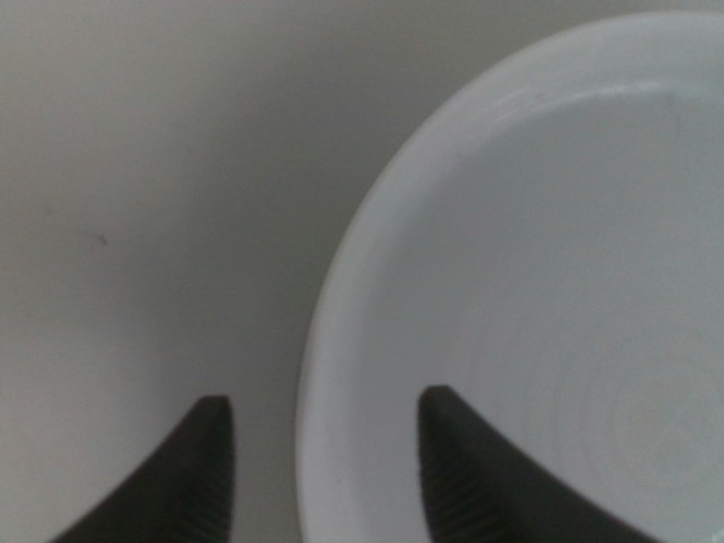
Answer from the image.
> What's the horizontal offset of the white bowl at x=560, y=279 from the tool tip in this view?
(a) right: 6 centimetres
(b) left: 6 centimetres
(a) right: 6 centimetres
> Would a 2 centimetres advance of the TCP along its approach vector fall short of the white bowl at x=560, y=279?
(a) Yes
(b) No
(a) Yes
